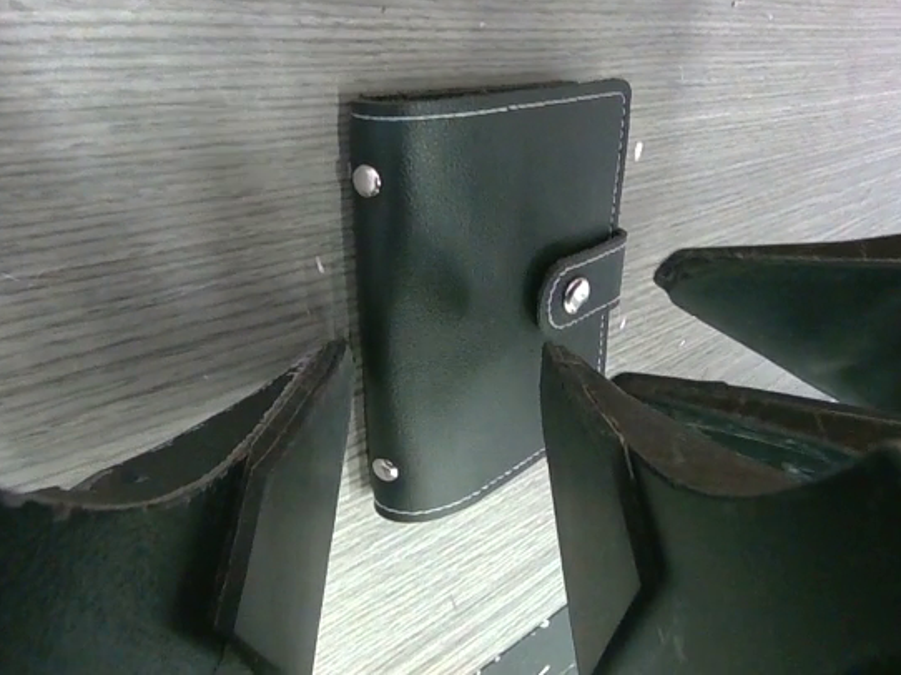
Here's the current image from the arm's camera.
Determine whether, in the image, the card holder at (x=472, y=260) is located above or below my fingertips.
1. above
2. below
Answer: 1. above
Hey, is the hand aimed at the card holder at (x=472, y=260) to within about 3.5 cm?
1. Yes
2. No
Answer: 1. Yes
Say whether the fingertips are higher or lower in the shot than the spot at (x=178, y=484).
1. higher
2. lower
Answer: 1. higher
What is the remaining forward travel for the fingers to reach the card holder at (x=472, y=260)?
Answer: 0.018 m
